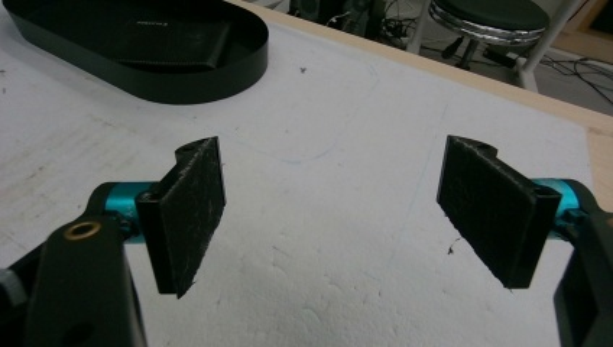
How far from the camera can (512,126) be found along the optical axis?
0.285 meters

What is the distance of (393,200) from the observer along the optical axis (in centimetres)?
21.7

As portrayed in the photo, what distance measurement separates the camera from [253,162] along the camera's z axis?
0.231 metres

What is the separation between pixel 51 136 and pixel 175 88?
0.096 meters

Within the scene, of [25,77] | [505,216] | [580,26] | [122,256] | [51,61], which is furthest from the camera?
[580,26]

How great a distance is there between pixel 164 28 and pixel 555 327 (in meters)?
0.401

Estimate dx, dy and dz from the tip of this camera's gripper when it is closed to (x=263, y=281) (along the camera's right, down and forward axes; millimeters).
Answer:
(-32, 53, 59)

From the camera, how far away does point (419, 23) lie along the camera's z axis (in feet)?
5.182

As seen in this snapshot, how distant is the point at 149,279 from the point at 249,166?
9.6 cm

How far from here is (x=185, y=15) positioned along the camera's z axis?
37.7 cm

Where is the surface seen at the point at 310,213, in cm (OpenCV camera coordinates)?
(0.3, 2.6, 20.4)

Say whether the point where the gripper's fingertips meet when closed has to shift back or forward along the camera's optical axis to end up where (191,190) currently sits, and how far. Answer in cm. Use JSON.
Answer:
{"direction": "back", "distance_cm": 2.5}

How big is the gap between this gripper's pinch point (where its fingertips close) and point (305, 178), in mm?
112

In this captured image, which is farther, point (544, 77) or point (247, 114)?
point (544, 77)

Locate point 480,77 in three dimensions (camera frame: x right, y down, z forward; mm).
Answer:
(196, -108, 351)

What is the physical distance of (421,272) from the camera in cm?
18.2

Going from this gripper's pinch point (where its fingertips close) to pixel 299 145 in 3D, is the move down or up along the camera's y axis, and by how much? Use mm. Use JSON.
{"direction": "up", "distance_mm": 28}

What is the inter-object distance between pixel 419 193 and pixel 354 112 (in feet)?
0.321

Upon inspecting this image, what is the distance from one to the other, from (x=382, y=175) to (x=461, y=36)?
2.757ft

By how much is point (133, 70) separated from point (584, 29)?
8.171 feet

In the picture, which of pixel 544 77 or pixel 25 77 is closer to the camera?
pixel 25 77

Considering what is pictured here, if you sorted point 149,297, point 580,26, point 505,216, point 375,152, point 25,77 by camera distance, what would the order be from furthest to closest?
point 580,26
point 25,77
point 375,152
point 149,297
point 505,216

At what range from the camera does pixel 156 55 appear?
0.947ft

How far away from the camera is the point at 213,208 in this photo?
104 mm

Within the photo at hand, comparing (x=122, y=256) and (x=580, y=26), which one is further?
(x=580, y=26)

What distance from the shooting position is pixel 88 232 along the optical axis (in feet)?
0.216

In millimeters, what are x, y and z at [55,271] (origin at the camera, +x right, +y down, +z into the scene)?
(-45, 18, 56)
